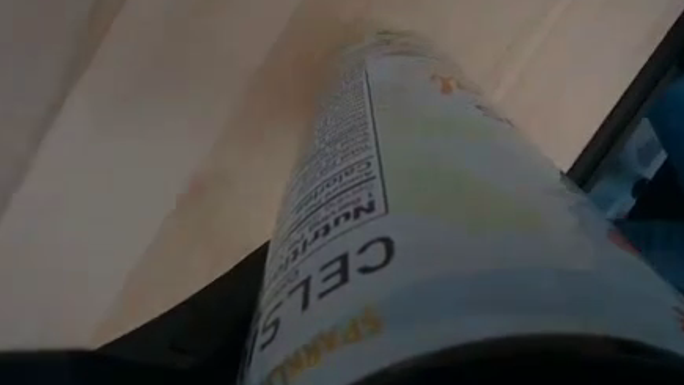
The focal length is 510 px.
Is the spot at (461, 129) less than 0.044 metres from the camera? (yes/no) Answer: no
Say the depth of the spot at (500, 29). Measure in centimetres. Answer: Close to 20.3 centimetres.
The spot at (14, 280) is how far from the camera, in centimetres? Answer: I'd estimate 18.8 centimetres.
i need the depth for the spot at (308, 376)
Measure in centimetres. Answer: I'd say 5.2 centimetres.
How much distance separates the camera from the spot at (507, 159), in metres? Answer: I'd say 0.081 metres.
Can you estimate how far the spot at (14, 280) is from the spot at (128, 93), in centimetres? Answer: ~7.8 centimetres
